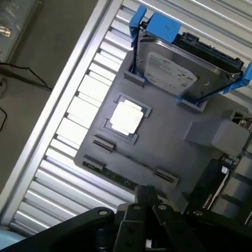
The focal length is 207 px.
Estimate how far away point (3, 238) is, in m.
0.306
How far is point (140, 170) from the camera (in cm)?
33.1
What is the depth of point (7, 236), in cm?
30.7
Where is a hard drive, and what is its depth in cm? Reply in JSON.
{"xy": [172, 71], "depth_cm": 23.4}
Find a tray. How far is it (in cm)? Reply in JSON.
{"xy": [172, 152], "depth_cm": 33.0}
